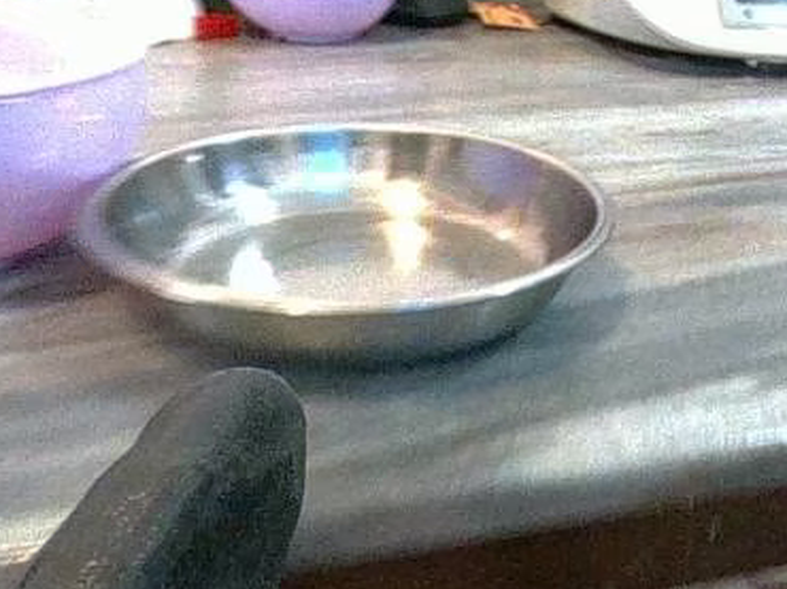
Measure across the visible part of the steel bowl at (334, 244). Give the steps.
True size ≈ 14.3 cm
Edge pixels: (79, 244), (598, 244)
Size in pixels = 598 - 79 = 519 px
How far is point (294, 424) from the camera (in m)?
0.099
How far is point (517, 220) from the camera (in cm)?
31.0
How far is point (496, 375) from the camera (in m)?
0.245
